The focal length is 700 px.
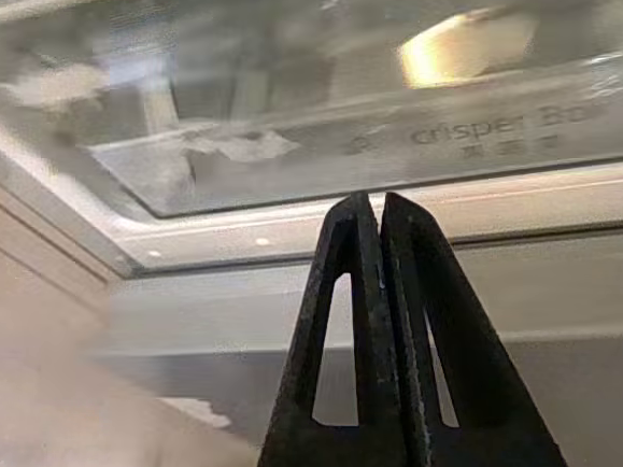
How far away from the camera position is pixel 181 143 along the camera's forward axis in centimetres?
40.0

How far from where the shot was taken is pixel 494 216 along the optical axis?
39.6cm

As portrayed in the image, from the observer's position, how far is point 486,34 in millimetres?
319

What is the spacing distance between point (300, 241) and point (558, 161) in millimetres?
159

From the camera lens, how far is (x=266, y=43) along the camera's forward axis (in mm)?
334

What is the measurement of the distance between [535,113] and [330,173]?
12.0 cm

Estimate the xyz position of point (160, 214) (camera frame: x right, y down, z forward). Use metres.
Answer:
(-0.099, -0.012, 0.458)

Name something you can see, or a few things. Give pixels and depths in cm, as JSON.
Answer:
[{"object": "fridge drawer", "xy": [490, 139], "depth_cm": 37.4}]

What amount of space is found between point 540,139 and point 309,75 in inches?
5.09

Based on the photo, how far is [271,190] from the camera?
1.405ft

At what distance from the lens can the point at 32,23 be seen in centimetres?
33.3

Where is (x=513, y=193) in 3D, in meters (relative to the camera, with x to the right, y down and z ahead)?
(0.113, -0.022, 0.384)

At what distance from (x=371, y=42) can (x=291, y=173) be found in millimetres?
110

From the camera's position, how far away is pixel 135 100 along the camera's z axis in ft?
1.22

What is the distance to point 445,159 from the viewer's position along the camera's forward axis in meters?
0.39
